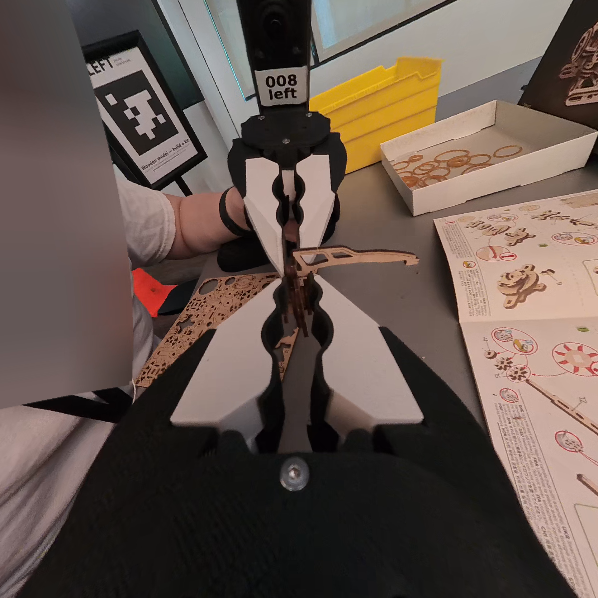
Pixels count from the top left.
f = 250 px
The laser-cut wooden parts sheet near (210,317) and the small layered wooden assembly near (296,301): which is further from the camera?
The laser-cut wooden parts sheet.
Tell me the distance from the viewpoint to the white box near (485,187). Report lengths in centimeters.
~27.6 centimeters.
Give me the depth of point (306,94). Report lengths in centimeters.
~20.5 centimeters.
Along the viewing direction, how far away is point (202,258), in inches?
~76.8 inches.
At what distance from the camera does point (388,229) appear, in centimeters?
~30.6 centimeters.
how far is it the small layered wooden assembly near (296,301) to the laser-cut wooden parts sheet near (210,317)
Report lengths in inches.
~7.8 inches.
